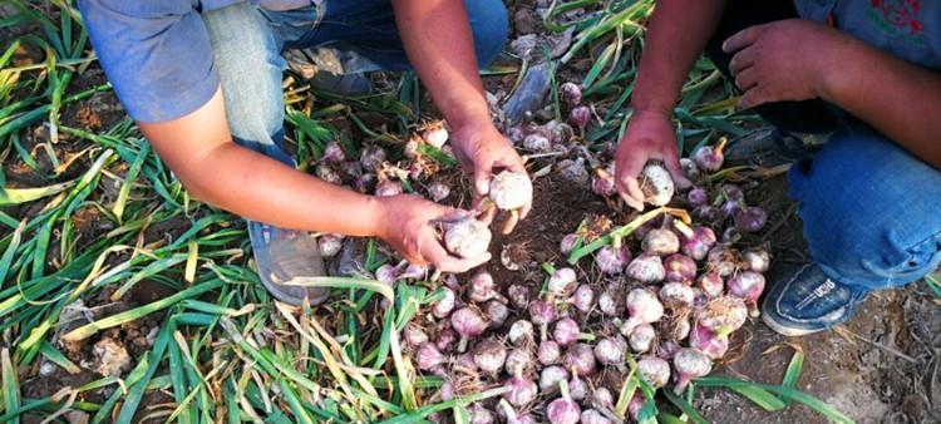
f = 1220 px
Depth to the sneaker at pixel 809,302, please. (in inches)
It's about 56.7 inches away.
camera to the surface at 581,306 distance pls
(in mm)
Its depth is about 1485 millimeters.
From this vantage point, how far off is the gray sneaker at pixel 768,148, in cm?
Roughly 162.9 centimeters from the viewpoint.
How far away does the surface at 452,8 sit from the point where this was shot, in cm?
The surface at 452,8 sits about 150.4 centimeters away.
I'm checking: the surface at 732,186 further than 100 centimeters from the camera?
yep
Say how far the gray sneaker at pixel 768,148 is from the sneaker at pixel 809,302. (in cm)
Around 26.9 centimeters.
